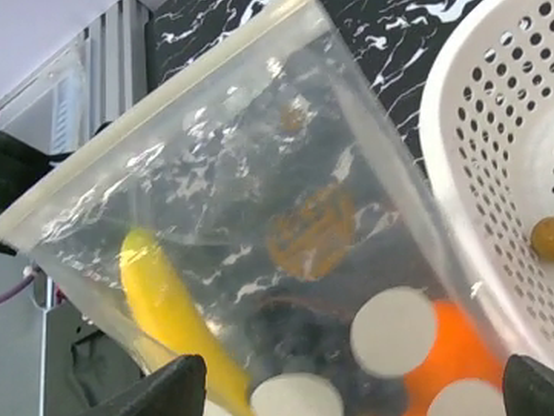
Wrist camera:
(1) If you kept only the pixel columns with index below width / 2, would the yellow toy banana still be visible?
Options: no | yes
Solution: yes
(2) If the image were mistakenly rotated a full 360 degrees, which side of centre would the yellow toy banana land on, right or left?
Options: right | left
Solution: left
